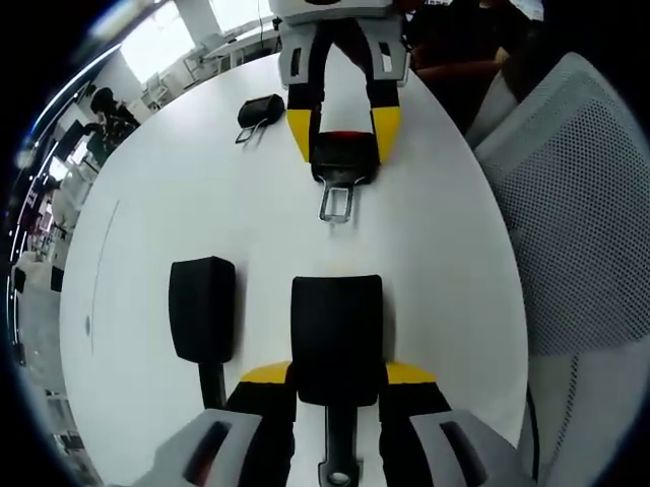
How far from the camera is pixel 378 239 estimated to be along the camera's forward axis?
14.8 cm

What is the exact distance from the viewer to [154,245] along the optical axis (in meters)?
0.179

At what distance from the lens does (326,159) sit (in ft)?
0.508

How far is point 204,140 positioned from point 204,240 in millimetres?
172

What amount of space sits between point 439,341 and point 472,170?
151mm

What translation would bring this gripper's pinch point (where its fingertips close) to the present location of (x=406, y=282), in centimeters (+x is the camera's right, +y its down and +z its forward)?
(4.3, -4.3, 2.0)

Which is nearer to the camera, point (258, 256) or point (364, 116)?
point (258, 256)

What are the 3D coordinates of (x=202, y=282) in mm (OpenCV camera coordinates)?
(-89, 16, 124)

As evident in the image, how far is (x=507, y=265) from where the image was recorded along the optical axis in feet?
0.420

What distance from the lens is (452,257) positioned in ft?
0.449

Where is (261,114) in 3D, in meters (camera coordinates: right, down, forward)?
(-0.085, -0.166, 0.196)

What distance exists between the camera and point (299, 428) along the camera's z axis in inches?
4.41

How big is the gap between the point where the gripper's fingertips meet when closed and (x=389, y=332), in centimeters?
3.5

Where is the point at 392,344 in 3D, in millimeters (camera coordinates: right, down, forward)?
(36, 54, 125)

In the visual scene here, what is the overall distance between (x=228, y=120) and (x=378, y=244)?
0.276m

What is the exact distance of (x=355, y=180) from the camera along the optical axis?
0.156m

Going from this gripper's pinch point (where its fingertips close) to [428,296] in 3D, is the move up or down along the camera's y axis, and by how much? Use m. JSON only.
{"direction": "up", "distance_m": 0.033}

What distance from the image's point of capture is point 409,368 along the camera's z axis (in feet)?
0.285

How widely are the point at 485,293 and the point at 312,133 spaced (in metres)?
0.180

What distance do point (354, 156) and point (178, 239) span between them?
184mm

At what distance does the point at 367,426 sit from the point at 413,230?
0.459 feet

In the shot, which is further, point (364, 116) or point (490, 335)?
point (364, 116)

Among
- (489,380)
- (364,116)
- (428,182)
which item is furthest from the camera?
(364,116)

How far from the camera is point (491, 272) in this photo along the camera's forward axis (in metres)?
0.129

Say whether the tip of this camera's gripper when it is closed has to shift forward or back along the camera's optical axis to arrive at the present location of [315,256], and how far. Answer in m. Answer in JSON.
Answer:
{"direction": "forward", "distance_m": 0.034}

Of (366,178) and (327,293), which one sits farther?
(366,178)

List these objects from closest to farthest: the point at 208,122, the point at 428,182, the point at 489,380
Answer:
the point at 489,380 < the point at 428,182 < the point at 208,122
